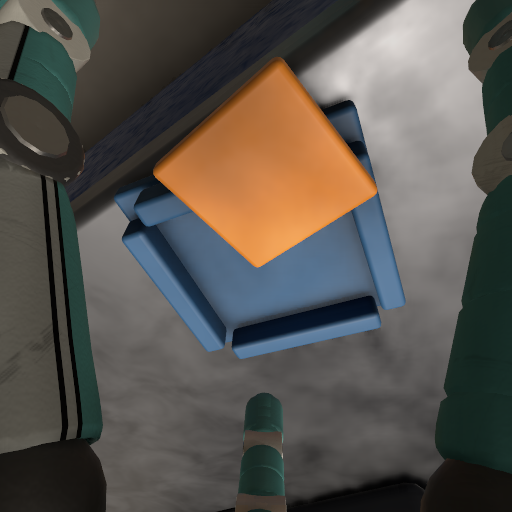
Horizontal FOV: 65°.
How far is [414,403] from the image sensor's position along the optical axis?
1.124 feet

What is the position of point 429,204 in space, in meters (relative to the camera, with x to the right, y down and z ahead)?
(0.095, -0.028, 0.219)

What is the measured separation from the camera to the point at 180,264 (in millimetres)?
231

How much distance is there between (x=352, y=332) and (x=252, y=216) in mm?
108

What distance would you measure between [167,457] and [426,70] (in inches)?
16.58

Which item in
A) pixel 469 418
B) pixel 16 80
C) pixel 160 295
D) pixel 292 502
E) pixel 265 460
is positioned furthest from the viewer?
pixel 292 502

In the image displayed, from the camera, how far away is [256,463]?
157 mm

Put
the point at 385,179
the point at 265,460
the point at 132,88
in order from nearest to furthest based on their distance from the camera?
the point at 265,460
the point at 385,179
the point at 132,88

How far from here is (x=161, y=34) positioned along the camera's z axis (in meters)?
0.934

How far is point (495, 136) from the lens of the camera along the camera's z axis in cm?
6.4

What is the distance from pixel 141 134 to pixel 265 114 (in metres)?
0.549

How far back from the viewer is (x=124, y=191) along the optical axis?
8.24 inches

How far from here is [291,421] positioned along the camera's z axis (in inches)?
14.53

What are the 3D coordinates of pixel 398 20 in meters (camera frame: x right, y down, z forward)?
(0.058, -0.097, 0.165)

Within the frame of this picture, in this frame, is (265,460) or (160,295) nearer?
(265,460)

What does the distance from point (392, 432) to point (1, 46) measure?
0.404 meters

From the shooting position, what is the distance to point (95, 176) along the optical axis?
641mm

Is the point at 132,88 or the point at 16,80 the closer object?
the point at 16,80

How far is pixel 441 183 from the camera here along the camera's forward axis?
0.691ft

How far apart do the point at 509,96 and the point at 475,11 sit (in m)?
0.039

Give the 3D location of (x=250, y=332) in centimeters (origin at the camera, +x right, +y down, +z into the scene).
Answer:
(-0.4, 5.0, 26.1)

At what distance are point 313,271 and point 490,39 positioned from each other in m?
0.165

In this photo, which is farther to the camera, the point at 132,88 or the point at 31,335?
the point at 132,88
